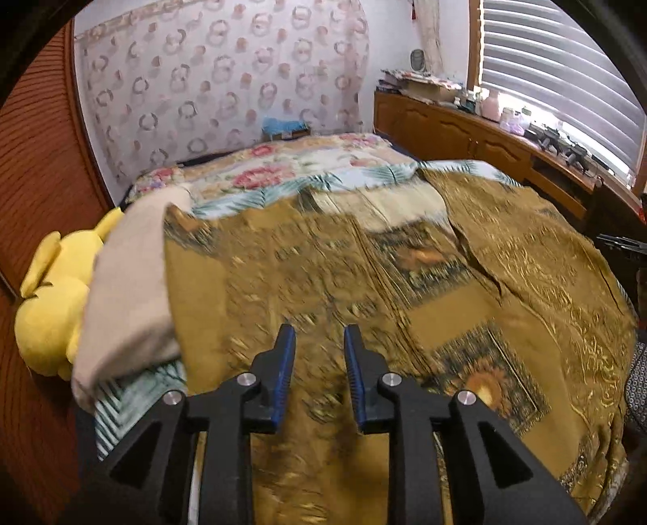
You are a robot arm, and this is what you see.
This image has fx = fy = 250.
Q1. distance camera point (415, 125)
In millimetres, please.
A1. That's 1569 millimetres.

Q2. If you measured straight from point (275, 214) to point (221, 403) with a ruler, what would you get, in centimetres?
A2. Somewhere around 21.9 centimetres.

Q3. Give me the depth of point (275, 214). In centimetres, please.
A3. It's 25.8 centimetres away.

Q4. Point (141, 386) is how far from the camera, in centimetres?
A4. Depth: 13.6 centimetres.

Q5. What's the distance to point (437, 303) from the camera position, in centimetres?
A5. Approximately 17.7 centimetres.

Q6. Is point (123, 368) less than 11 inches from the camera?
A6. yes

